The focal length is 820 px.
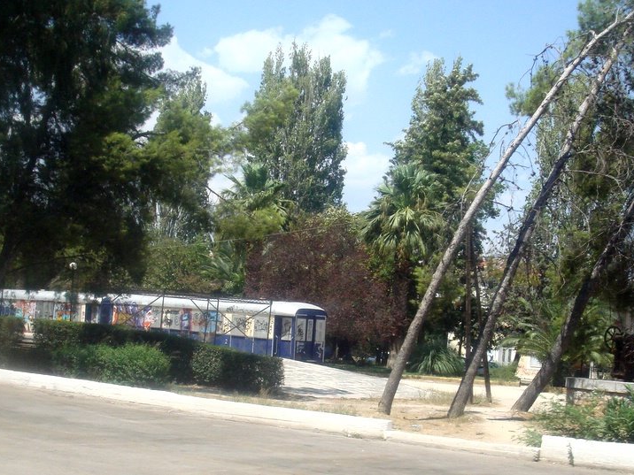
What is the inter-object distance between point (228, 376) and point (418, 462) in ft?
37.3

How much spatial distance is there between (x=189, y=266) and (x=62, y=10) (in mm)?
29361

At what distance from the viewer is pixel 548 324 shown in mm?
31330

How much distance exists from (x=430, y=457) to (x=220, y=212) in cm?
1355

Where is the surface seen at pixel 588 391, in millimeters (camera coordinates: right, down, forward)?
(5933, 3369, 18023)

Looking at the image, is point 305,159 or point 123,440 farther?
point 305,159

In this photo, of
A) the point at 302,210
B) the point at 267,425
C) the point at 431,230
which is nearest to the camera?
the point at 267,425

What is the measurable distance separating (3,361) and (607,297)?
1543 centimetres

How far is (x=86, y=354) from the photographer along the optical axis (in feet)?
60.4

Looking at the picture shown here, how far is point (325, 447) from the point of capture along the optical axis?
1114cm

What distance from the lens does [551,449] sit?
11.2 meters

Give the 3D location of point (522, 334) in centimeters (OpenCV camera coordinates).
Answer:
(949, 449, 3798)

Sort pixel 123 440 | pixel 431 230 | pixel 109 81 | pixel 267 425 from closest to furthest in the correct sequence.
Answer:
1. pixel 123 440
2. pixel 267 425
3. pixel 109 81
4. pixel 431 230

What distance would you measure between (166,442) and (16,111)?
1337cm

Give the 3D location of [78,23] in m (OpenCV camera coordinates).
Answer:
(-6.07, -5.45, 20.79)

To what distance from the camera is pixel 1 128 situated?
2031 centimetres

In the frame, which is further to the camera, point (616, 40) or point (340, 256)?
point (340, 256)

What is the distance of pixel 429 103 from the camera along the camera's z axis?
1900 inches

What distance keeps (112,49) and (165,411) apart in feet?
40.9

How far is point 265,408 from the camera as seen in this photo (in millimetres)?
13380

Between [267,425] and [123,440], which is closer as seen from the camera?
[123,440]

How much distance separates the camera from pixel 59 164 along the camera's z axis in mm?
20956

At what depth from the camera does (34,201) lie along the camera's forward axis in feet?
70.1
